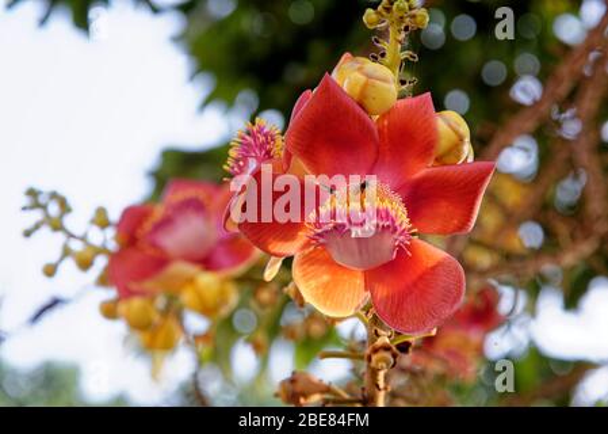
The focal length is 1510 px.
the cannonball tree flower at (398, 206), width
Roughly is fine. It measures about 10 cm.
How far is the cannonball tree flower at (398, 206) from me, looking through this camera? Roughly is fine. Depth: 59 cm.
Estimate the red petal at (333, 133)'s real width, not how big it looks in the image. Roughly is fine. Approximately 3 cm.
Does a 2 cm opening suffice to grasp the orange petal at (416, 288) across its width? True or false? false
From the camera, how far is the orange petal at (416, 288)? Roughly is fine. Roughly 57 cm.
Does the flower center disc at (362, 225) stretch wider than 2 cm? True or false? true
